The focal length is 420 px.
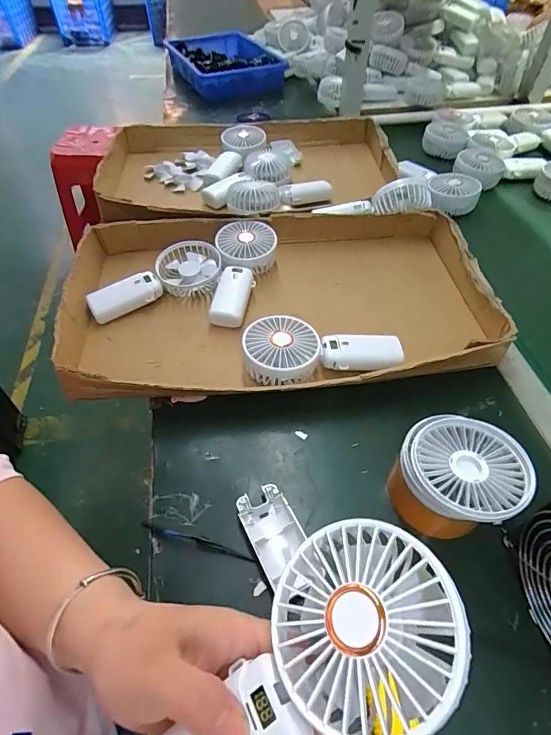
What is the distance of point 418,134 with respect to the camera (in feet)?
2.965

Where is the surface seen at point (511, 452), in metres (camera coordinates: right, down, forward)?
(0.190, 0.069, 0.336)

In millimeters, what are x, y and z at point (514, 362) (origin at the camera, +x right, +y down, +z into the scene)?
(284, -6, 497)

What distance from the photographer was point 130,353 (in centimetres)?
50.8

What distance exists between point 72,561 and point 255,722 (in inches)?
6.82

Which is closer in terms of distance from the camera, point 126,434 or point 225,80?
point 225,80

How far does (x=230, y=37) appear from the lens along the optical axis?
1272mm

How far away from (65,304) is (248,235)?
25.7 cm

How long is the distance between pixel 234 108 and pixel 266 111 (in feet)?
0.283

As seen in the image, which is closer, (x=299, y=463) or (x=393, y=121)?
(x=299, y=463)

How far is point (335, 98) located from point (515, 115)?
40.3 cm

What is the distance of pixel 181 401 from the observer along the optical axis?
18.70 inches

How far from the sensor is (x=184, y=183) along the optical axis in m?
0.789

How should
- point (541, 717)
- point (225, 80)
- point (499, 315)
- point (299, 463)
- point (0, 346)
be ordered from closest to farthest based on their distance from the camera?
point (541, 717), point (299, 463), point (499, 315), point (225, 80), point (0, 346)

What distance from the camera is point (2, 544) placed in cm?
29.9

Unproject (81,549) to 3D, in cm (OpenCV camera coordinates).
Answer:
(-14.4, 13.5, 31.0)

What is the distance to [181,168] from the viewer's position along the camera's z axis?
80.5cm

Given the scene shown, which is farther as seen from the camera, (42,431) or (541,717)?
(42,431)

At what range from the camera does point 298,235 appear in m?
0.654

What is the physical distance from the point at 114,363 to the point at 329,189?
46.8 cm

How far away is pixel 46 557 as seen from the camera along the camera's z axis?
0.966 ft

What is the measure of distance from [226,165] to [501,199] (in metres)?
0.492

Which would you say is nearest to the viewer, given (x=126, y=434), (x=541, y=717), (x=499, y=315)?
(x=541, y=717)
